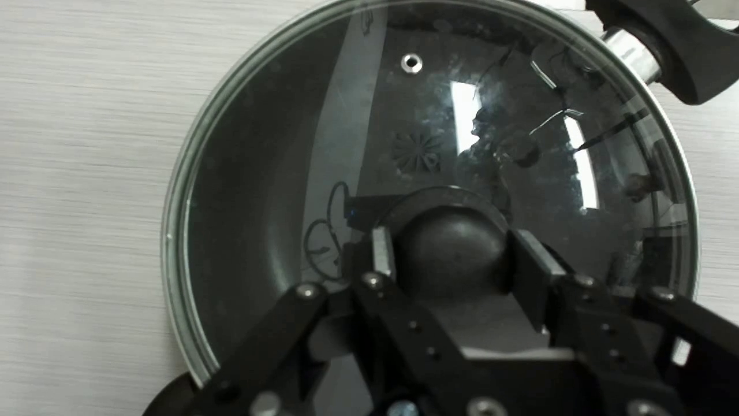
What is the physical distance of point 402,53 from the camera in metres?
0.20

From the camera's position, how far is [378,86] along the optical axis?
205 mm

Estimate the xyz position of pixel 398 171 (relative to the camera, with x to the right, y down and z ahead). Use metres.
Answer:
(0.013, -0.018, 0.205)

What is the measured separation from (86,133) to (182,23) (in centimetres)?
10.8

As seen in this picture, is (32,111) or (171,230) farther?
(32,111)

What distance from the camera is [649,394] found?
3.00 inches

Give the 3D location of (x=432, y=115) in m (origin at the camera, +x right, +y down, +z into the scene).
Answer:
(0.029, -0.045, 0.205)

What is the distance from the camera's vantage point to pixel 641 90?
0.20 meters

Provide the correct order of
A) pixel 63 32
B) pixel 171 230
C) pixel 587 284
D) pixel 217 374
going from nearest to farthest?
1. pixel 217 374
2. pixel 587 284
3. pixel 171 230
4. pixel 63 32

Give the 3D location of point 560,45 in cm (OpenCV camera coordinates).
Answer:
(9.1, -7.9, 20.4)

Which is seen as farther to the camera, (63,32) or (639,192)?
(63,32)

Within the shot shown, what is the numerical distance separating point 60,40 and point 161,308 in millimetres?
213

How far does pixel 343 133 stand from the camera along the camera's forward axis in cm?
20.6

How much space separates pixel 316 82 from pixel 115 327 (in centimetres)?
25.4

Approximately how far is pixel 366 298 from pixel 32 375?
1.141ft

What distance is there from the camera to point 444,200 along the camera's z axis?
16.8 cm

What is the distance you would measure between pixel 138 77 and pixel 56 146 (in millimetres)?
81

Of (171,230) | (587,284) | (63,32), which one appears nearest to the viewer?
(587,284)

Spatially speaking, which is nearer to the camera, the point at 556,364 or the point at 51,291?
the point at 556,364

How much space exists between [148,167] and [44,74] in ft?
0.34

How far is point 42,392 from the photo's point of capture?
32.6 centimetres

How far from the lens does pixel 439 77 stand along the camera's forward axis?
205 mm

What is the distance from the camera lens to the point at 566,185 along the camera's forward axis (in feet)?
0.67
